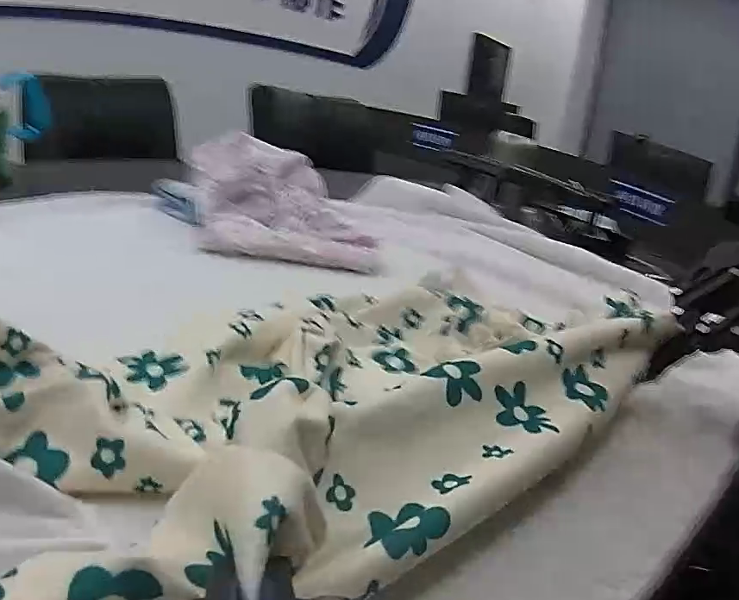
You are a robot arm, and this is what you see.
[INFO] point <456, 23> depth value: 4.055 meters.
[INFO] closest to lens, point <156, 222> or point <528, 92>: Point <156, 222>.
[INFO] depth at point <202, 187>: 0.729 meters.
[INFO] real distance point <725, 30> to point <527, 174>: 3.796 meters.
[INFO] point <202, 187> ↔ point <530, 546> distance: 0.589 meters.
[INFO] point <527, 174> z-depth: 1.187 meters.
